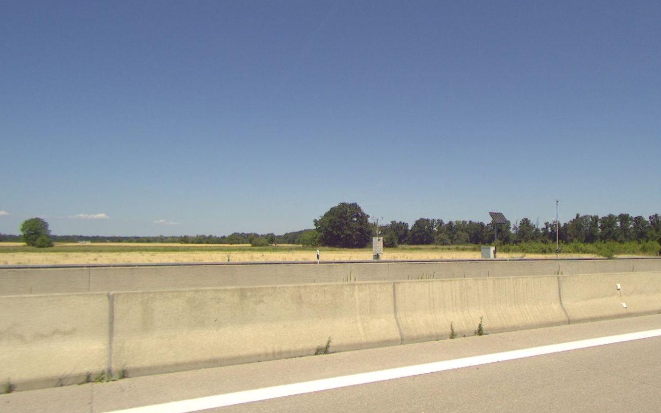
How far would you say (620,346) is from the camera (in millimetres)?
6058

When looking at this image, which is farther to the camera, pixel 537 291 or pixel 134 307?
pixel 537 291

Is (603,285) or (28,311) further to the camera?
(603,285)

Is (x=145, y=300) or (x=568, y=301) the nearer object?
(x=145, y=300)

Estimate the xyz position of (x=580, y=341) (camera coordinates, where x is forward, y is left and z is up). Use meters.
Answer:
(6.40, -3.50, -1.82)

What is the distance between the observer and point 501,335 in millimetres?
6768

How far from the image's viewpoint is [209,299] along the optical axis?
18.6 feet

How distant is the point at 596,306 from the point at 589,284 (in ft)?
1.33

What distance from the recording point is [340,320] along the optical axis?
6274 mm

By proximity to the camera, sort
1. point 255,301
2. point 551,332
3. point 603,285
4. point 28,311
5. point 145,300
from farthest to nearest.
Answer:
point 603,285, point 551,332, point 255,301, point 145,300, point 28,311

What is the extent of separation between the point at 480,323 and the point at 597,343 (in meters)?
1.65

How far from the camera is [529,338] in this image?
6.60 m

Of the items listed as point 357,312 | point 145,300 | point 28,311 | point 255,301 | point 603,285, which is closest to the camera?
point 28,311

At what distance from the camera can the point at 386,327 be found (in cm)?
649

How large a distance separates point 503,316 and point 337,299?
9.63ft

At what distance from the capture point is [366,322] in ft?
21.3

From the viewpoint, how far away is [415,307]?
270 inches

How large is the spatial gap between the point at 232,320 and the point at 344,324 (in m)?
1.44

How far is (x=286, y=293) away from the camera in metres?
6.06

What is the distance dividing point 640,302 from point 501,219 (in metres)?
26.1

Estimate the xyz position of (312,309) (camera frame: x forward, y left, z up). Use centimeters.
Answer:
(622, 22, -126)

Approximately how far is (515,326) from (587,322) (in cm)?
141

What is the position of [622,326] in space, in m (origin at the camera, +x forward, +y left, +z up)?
(7.43, -4.79, -1.89)
